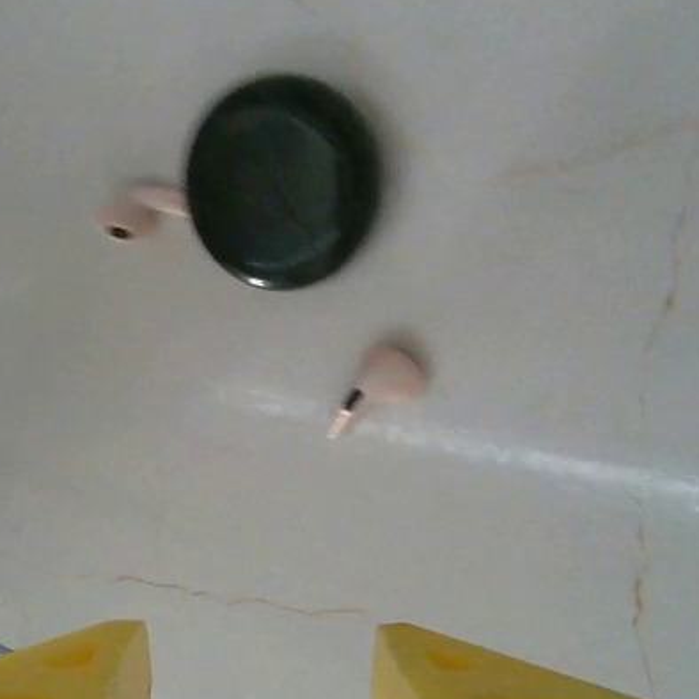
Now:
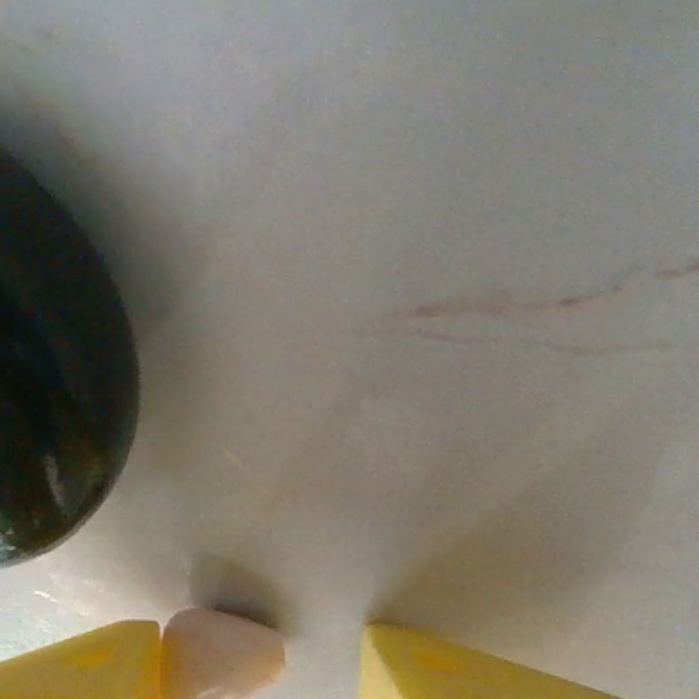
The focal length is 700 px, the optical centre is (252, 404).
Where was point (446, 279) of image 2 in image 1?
[517, 160]
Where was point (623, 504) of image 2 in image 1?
[594, 273]
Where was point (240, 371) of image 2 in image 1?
[423, 210]
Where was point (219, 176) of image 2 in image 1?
[429, 118]
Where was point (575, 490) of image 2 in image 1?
[572, 266]
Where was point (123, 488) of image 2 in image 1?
[352, 283]
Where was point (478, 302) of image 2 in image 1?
[529, 170]
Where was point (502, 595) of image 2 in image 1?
[539, 338]
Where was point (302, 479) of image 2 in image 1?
[445, 270]
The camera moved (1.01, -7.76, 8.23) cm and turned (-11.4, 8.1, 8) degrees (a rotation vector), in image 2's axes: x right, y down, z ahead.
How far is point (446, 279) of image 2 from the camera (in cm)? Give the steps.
Same point in image 1: (517, 160)
Lens distortion: small
Without the rotation = (517, 160) rotated by (11.4, -8.1, -8) degrees = (381, -27)
Shift in y = -27 − 279 = -306 px
Pixels from centre = -27 − 404 = -431 px
Depth = (focal length × move down − pixels from centre × move ahead) ÷ shift = (700 × (-7.76) − (-431) × 8.23) ÷ (-306) = (-5432 − (-3547.13)) ÷ (-306) = -1884.87 ÷ (-306) = 6.2 cm
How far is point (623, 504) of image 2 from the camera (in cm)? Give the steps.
Same point in image 1: (594, 273)
Lens distortion: small
Without the rotation = (594, 273) rotated by (11.4, -8.1, -8) degrees = (465, 92)
Shift in y = 92 − 504 = -412 px
Pixels from centre = 92 − 404 = -312 px
Depth = (focal length × move down − pixels from centre × move ahead) ÷ shift = (700 × (-7.76) − (-312) × 8.23) ÷ (-412) = (-5432 − (-2567.76)) ÷ (-412) = -2864.24 ÷ (-412) = 7.0 cm
